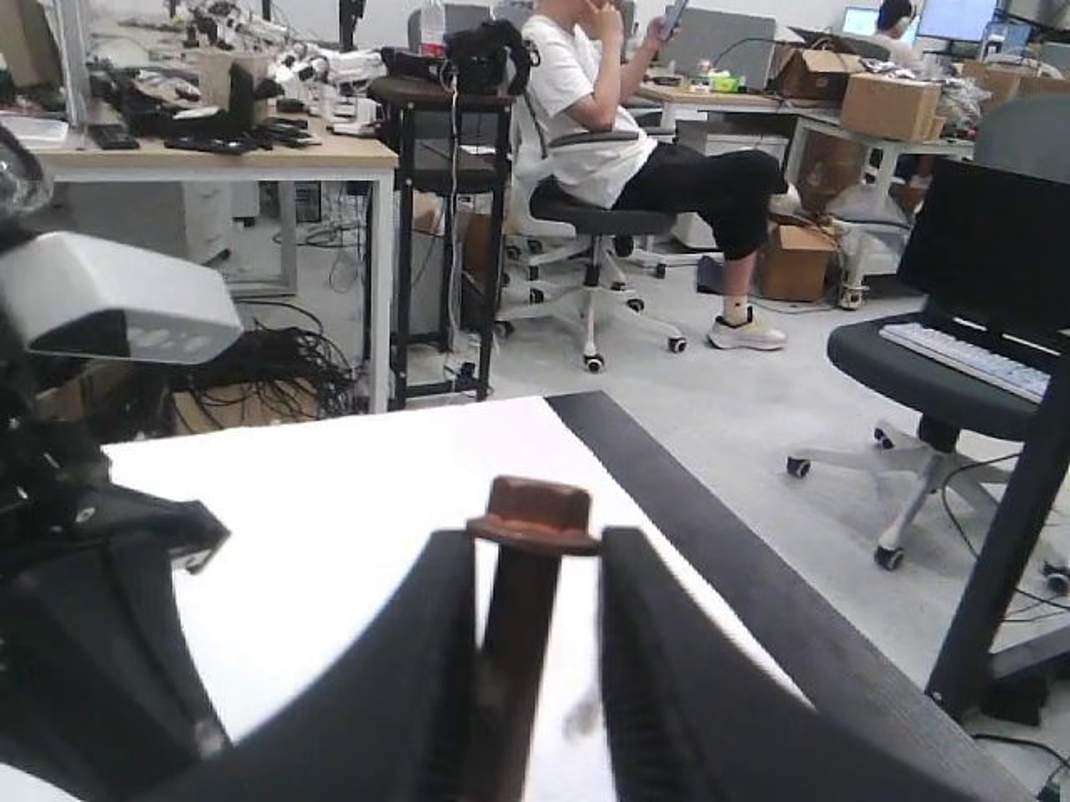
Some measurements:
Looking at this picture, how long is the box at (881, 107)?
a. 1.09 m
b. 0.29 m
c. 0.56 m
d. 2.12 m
b.
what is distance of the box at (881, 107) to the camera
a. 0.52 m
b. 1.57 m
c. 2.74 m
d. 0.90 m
c.
